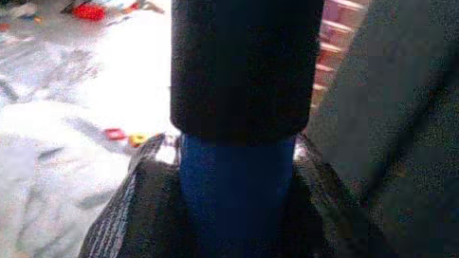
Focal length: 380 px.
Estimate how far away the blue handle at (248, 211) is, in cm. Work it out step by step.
Real size: about 1.6 cm
Opposite edges: (189, 209), (281, 213)
Apparent size = sqrt((281 - 189)^2 + (213 - 209)^2) = 92 px
Depth = focal length * real size / apparent size = 380 * 1.6 / 92 = 6.6 cm
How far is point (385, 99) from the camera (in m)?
0.337
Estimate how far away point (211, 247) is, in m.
0.066
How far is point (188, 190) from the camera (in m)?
0.065
